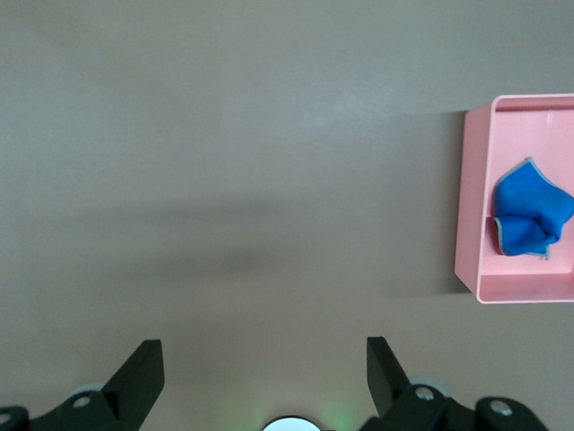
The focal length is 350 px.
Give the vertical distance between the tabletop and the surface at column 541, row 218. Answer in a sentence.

Its height is 7.9 cm.

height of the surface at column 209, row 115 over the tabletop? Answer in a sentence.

It's 0.0 cm up.

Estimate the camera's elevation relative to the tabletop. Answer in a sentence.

It's 62.4 cm up.

